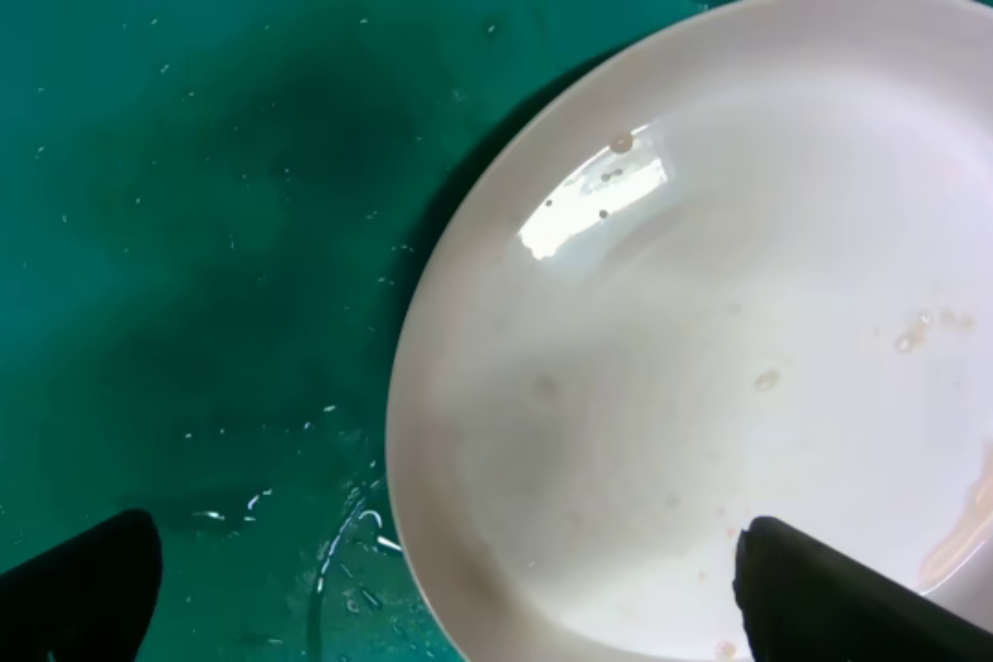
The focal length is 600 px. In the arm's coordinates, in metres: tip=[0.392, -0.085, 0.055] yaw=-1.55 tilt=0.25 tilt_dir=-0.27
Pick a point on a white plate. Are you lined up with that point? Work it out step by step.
White plate: pixel (714, 346)
Spot straight below the gripper: (430, 426)
Gap right in the image: about 0.071 m
Gap up in the image: about 0.019 m
Image right, in the arm's axes = (cos(yaw), sin(yaw)) = (cos(-1.55), sin(-1.55)) = (0.021, -1.000)
Image up, in the arm's axes = (-sin(yaw), cos(yaw)) = (1.000, 0.021)
Move = gap right * image right + gap up * image up = 0.071 * (0.021, -1.000) + 0.019 * (1.000, 0.021) = (0.020, -0.071) m
Goal = tip + move = (0.392, -0.085) + (0.020, -0.071) = (0.412, -0.156) m
Distance to move = sqrt(0.020^2 + (-0.071)^2) = 0.074 m
Lined up (within 0.02 m)? 0.074 >= 0.02, so no
